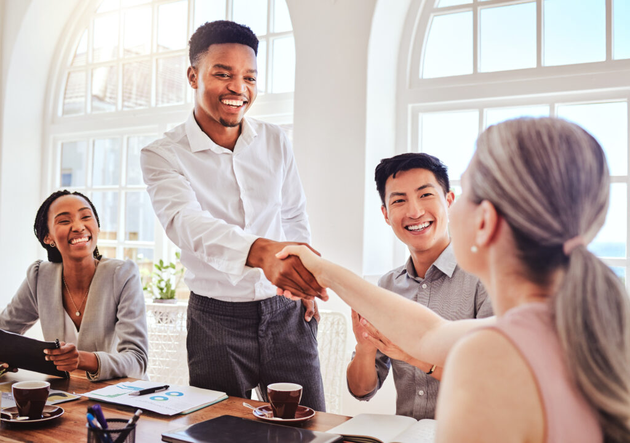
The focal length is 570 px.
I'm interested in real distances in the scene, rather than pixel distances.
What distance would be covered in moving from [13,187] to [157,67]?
1.48 m

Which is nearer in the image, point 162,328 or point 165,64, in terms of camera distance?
point 162,328

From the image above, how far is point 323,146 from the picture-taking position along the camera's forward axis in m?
3.06

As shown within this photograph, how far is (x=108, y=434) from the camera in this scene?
1043 millimetres

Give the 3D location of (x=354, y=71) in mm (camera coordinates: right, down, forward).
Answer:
(209, -786, 2977)

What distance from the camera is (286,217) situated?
84.4 inches

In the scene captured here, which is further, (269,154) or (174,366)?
(174,366)

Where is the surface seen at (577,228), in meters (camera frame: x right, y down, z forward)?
(0.30, 0.01, 0.65)

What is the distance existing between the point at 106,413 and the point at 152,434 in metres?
0.22

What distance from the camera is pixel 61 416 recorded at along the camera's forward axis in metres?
1.40

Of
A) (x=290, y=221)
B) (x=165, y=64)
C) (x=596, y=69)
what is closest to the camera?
(x=290, y=221)

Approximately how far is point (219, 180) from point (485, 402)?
152cm

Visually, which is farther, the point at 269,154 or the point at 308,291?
the point at 269,154

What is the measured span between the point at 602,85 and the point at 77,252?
2.48m

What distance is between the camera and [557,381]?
1.94ft

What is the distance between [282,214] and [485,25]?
1.69 meters

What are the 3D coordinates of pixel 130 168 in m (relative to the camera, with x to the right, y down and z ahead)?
(-1.42, -0.41, 4.35)

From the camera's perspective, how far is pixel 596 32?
2758 millimetres

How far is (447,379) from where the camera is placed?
625 mm

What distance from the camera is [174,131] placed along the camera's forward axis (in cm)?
202

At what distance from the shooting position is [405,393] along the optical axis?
1781 mm

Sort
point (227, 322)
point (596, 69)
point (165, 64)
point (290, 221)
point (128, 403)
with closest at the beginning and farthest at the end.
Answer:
1. point (128, 403)
2. point (227, 322)
3. point (290, 221)
4. point (596, 69)
5. point (165, 64)

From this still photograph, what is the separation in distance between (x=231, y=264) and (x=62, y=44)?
3759mm
